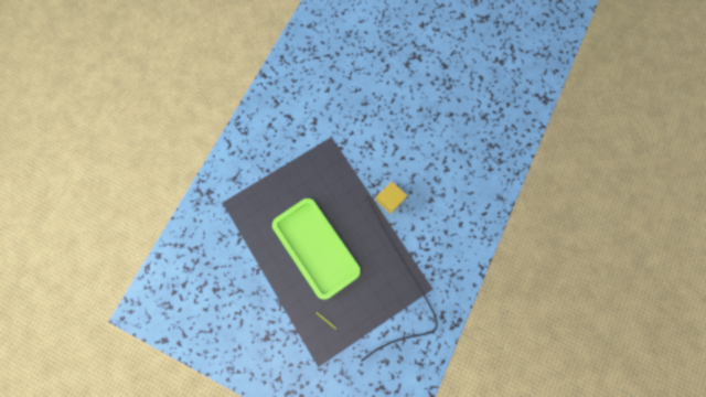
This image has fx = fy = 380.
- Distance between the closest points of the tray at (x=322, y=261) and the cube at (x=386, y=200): 11 cm
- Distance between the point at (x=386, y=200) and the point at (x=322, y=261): 17 cm
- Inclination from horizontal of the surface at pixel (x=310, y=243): 0 deg
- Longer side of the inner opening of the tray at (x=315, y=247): 17 cm
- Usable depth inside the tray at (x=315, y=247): 1 cm
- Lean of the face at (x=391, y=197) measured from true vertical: 89 deg
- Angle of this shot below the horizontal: 78 deg
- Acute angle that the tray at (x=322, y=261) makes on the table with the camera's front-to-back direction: 36 deg
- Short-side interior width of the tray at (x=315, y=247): 8 cm
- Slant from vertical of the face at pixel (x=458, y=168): 90 deg
